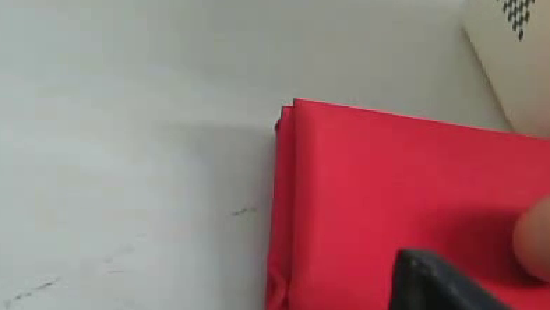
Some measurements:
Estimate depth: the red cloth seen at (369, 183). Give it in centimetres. 36.3 centimetres
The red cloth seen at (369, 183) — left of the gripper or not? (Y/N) N
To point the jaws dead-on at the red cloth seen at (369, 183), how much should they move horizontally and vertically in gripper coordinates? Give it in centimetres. 9.3 centimetres right; 9.1 centimetres down
